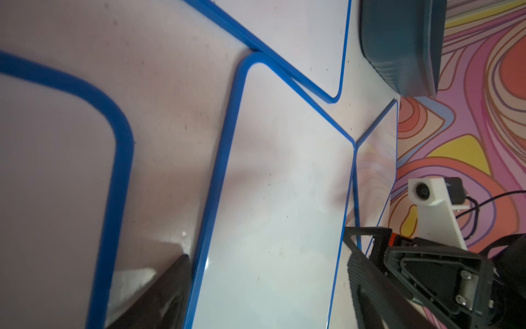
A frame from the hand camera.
- Estimate the sideways and vertical offset of the storage box seen at (399, 42) from the gripper's line of sight. Report lengths in mm. Use signs: + is right and up.
= (161, 108)
- With 140 mm more along my pointing direction, would I still be short of the storage box seen at (399, 42)? Write 1 for yes and 0 for no.
= 1
